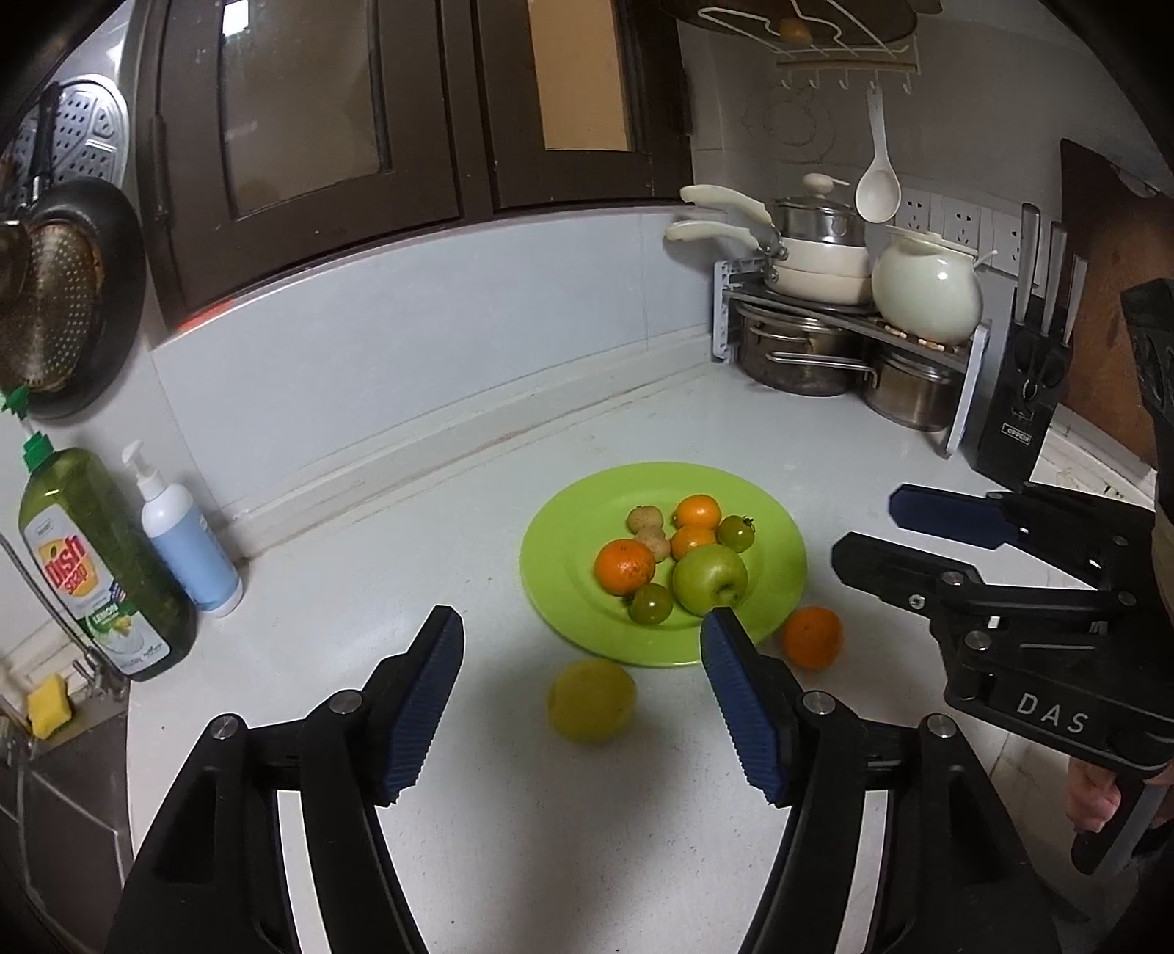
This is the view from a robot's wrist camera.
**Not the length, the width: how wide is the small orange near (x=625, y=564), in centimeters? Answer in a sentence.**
The physical width of the small orange near (x=625, y=564) comes out to 4.1 centimeters.

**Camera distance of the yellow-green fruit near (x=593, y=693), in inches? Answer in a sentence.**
The camera sees the yellow-green fruit near (x=593, y=693) at a depth of 8.6 inches.

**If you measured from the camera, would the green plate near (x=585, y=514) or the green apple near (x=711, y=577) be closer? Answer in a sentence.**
Of the green plate near (x=585, y=514) and the green apple near (x=711, y=577), the one in front from the camera's view is the green apple.

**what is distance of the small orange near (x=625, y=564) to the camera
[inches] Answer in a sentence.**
The range from the camera to the small orange near (x=625, y=564) is 11.9 inches.

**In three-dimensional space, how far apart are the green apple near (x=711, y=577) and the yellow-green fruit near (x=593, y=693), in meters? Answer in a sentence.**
The green apple near (x=711, y=577) and the yellow-green fruit near (x=593, y=693) sit about 0.107 meters from each other.

